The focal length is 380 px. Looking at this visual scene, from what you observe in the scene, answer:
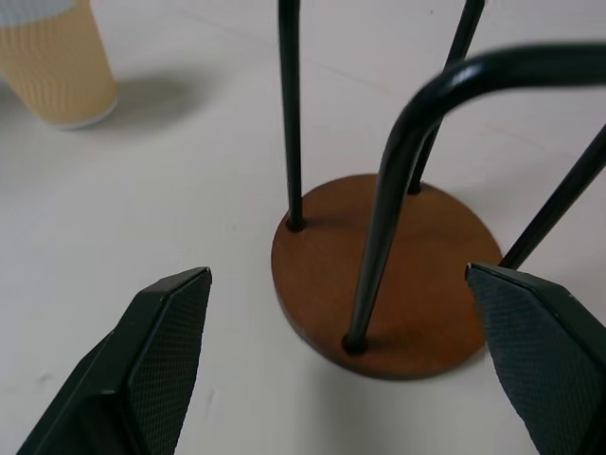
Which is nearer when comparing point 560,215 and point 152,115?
point 560,215

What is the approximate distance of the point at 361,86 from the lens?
0.255 m

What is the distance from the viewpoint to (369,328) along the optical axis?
0.485 feet

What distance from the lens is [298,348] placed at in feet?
0.492

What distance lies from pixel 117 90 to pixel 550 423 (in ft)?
0.955

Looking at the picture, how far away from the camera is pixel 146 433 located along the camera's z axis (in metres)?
0.063

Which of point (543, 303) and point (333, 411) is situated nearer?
point (543, 303)

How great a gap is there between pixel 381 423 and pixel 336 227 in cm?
8.4

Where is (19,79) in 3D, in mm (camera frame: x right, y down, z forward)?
(-160, -86, 211)

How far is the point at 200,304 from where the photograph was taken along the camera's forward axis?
3.67 inches

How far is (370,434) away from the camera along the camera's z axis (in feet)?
0.427

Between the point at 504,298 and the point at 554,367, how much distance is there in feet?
0.063

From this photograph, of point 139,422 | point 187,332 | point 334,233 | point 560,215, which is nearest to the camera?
point 139,422

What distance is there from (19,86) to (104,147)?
0.057 m

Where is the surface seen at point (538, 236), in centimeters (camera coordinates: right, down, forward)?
(8.0, 0.2, 12.3)

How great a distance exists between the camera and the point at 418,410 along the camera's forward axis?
0.439ft

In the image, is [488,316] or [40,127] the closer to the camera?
[488,316]

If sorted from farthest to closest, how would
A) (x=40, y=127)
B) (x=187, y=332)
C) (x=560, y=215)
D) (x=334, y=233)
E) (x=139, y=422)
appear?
(x=40, y=127), (x=334, y=233), (x=560, y=215), (x=187, y=332), (x=139, y=422)

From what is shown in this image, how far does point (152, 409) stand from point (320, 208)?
0.132 m

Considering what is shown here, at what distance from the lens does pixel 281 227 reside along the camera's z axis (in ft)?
0.585

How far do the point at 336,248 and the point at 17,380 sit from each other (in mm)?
137

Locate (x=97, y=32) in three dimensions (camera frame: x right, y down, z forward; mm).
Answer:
(-122, -119, 222)

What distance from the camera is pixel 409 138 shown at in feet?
0.215
